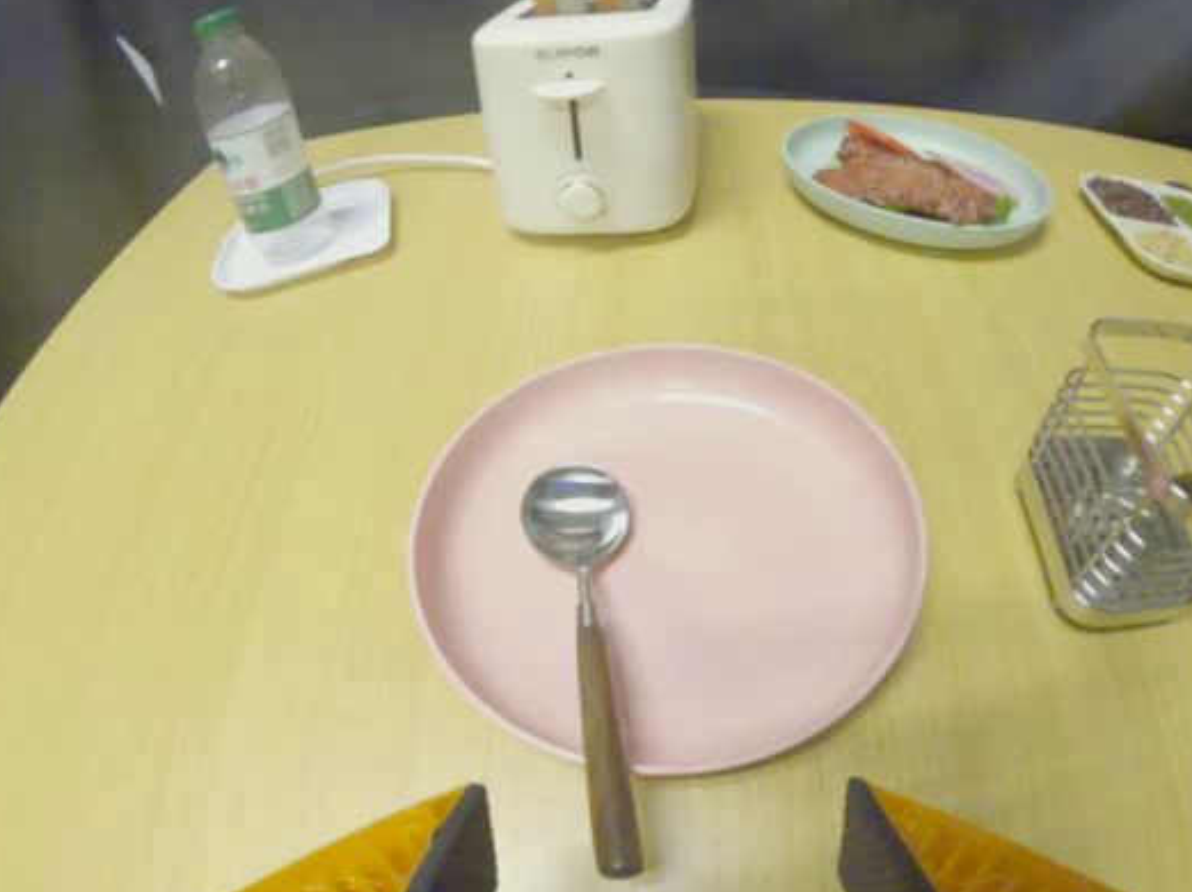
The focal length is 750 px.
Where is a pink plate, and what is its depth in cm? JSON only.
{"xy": [763, 579], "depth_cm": 29.9}
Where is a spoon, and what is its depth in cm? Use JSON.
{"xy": [568, 499], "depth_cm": 31.5}
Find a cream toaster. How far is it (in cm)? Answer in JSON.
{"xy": [579, 72], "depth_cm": 34.0}
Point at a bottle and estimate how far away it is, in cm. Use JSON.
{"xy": [243, 94], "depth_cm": 33.4}
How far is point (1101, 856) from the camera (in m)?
0.22
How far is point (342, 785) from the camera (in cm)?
24.7
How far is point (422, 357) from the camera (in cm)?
39.1
